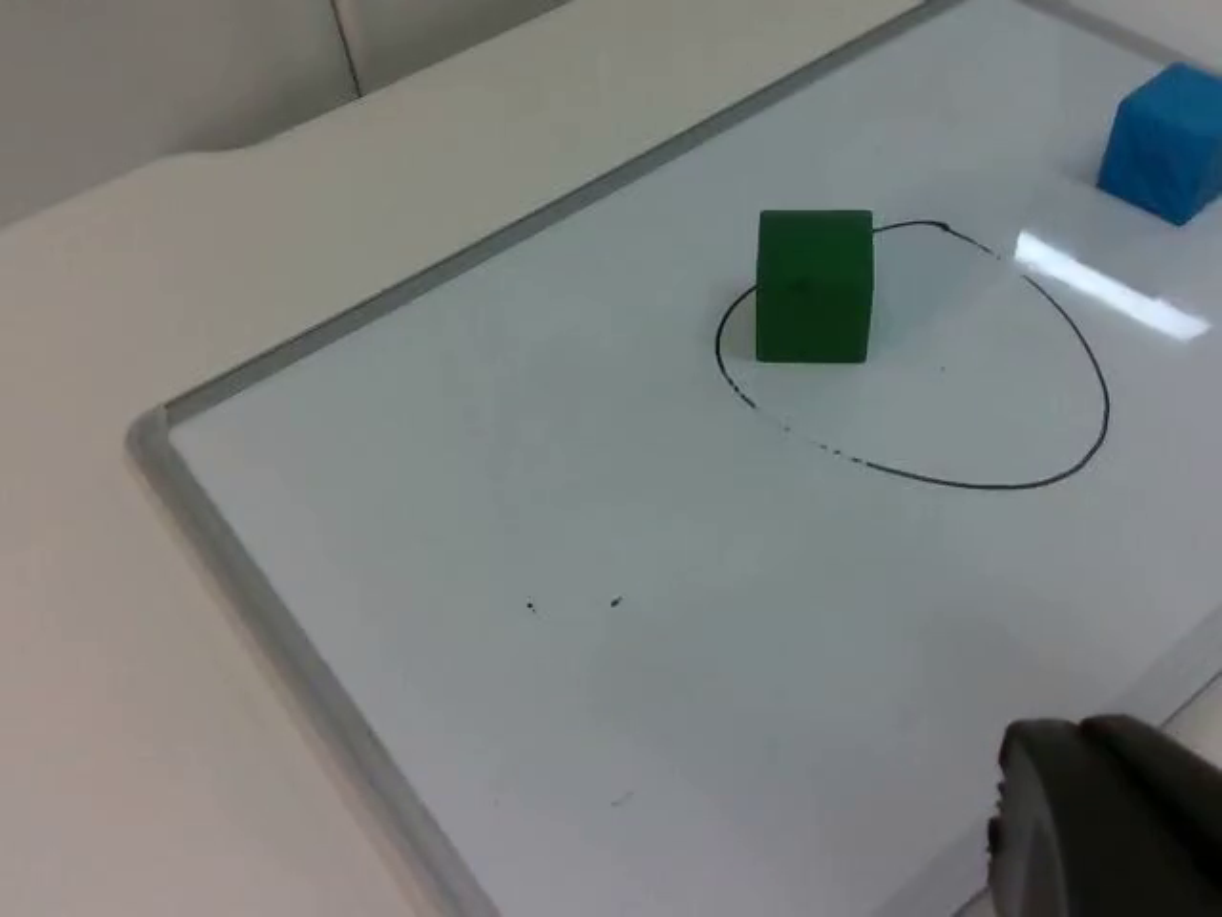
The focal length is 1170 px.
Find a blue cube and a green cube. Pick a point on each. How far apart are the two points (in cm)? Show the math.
Blue cube: at (1165, 140), depth ≈ 55.9 cm
Green cube: at (814, 287), depth ≈ 50.6 cm
Difference in the image plane ≈ 19.1 cm
Depth difference = 55.9 - 50.6 = 5.3 cm
Distance = √(difference in the image plane² + depth difference²) = √(19.1² + 5.3²) = 19.8 cm
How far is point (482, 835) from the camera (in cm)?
40.3
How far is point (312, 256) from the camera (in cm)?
62.2
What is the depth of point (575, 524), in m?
0.488
